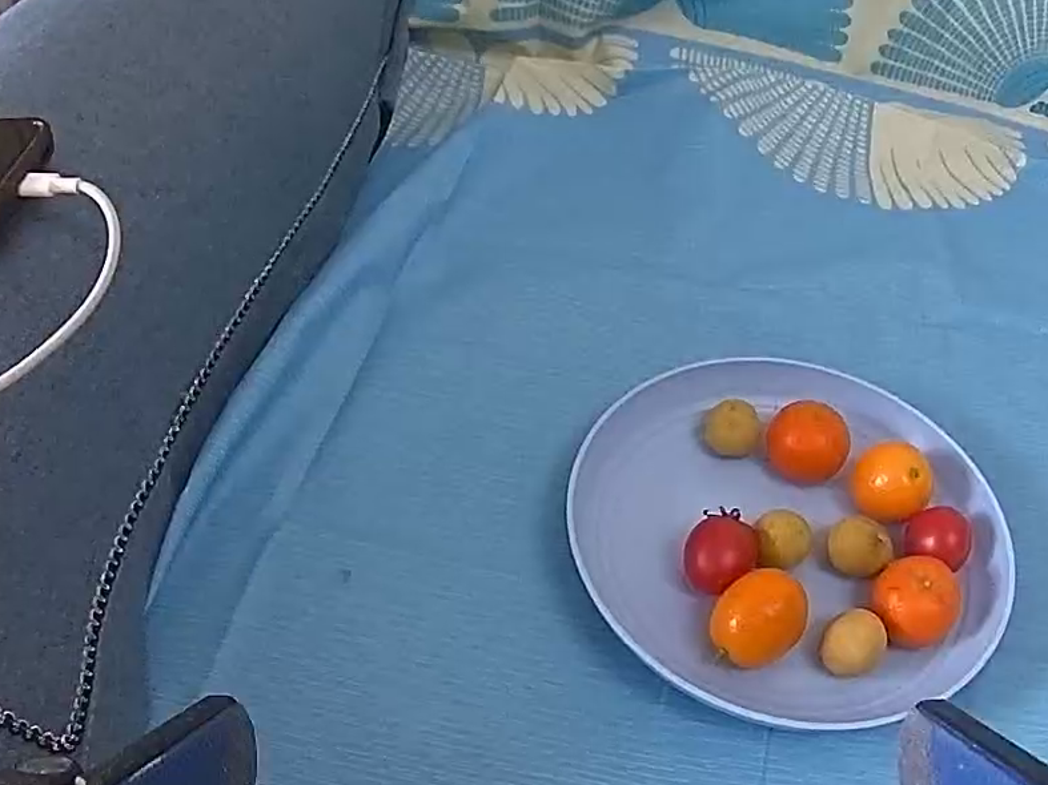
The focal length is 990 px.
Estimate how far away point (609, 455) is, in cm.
43.2
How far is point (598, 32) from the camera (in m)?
0.662
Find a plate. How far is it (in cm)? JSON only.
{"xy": [645, 476], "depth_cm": 43.5}
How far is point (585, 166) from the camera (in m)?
0.593
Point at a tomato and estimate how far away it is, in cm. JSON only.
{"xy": [762, 615], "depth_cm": 37.2}
